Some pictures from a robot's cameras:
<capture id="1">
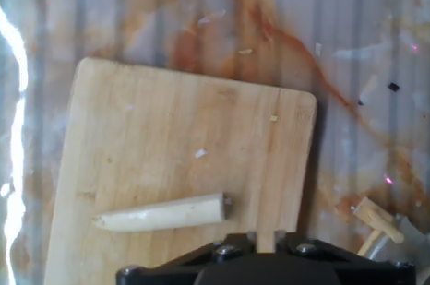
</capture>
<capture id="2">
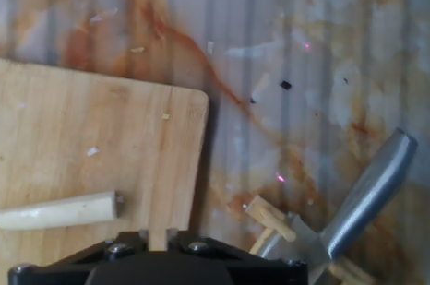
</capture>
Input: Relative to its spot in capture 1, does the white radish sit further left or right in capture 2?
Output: left
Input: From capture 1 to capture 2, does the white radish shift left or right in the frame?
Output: left
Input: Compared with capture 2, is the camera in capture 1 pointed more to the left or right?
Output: left
